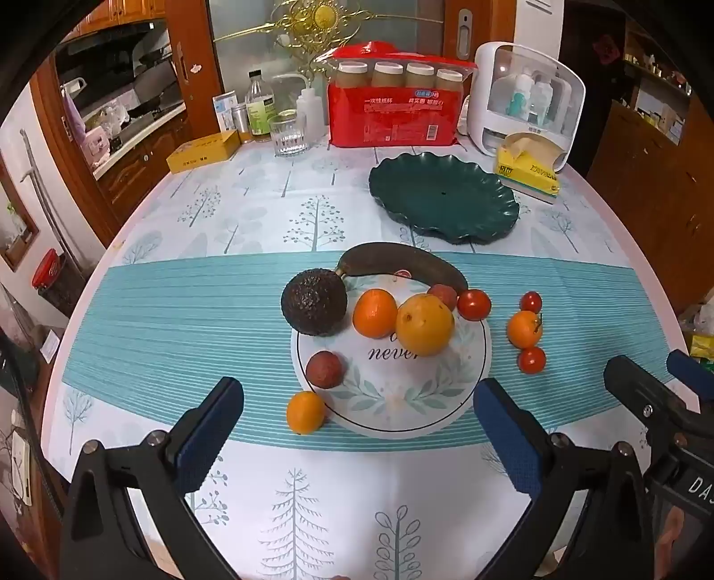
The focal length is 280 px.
If a robot misplaced the yellow citrus fruit located at (425, 321) onto the dark avocado located at (313, 300)'s location, which direction in the image fixes it, right or left?
right
Which of the yellow citrus fruit located at (425, 321) or the dark avocado located at (313, 300) could be slid left, as the camera sees it, without getting any closer to the other?
the dark avocado
